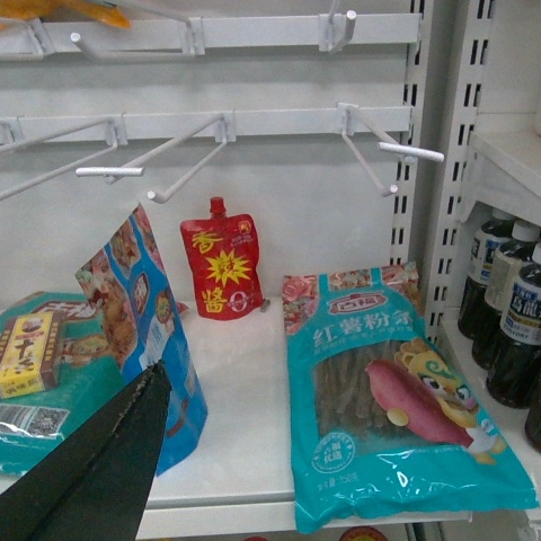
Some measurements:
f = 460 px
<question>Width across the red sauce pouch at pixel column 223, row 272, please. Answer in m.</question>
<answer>I'd say 0.096 meters.</answer>
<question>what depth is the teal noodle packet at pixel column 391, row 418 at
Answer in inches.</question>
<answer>Roughly 16.7 inches from the viewpoint.</answer>
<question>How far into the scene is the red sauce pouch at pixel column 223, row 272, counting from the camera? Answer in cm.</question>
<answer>I'd say 62.2 centimeters.</answer>
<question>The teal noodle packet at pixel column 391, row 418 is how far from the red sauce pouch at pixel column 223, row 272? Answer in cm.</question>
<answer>I get 31.1 centimeters.</answer>
